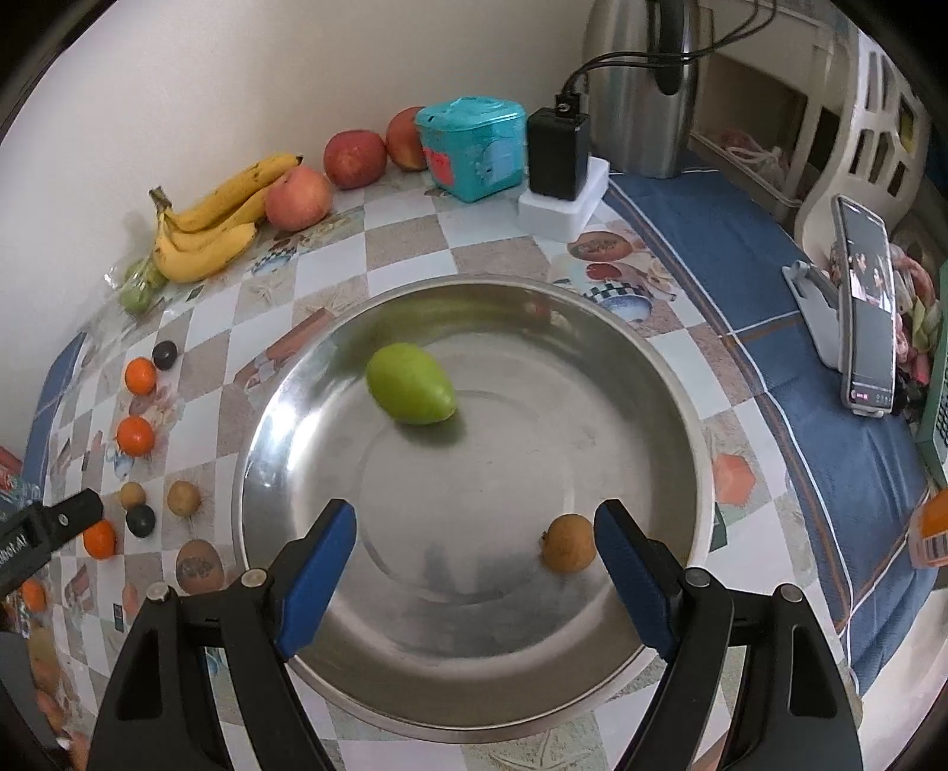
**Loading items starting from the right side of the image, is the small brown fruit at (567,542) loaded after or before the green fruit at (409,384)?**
before

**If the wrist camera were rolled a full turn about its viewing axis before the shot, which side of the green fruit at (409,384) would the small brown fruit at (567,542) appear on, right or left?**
right

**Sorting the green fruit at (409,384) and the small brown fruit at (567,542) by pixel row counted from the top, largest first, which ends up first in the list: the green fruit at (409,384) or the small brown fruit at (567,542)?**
the small brown fruit

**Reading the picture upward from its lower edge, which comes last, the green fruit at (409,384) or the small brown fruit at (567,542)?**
the green fruit

